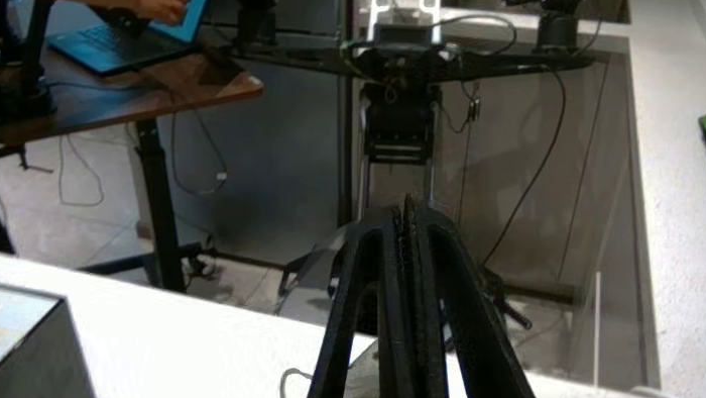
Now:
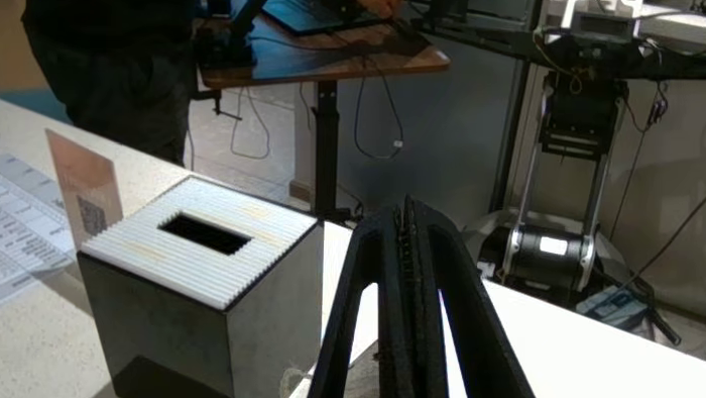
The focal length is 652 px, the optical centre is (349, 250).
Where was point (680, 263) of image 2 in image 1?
[522, 248]
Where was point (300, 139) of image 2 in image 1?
[136, 179]
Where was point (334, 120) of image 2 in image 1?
[160, 158]
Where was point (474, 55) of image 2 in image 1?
[293, 74]
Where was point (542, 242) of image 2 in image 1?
hidden
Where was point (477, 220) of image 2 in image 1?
[327, 237]
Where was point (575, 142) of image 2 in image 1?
[399, 150]
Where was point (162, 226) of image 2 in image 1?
out of view
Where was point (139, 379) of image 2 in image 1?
out of view
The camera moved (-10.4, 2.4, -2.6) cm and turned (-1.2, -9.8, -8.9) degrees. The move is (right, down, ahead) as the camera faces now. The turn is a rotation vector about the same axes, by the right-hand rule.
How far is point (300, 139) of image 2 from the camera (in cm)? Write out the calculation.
In image 1: (136, 179)
Lens distortion: small
Corrected for the turn = (136, 179) rotated by (1.2, 9.8, 8.9) degrees = (267, 146)
Parallax in x = 267 - 300 = -33 px
Pixels from centre = 267 - 349 = -82 px
Depth = (focal length * move right - pixels from centre * move ahead) / parallax = (652 * (-10.4) - (-82) * (-2.6)) / (-33) = (-6780.8 - 213.2) / (-33) = -6994 / (-33) = 211.9 cm
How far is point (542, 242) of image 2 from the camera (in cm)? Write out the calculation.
In image 1: hidden, so can't triangulate
Depth by eye ≈ 131.7 cm
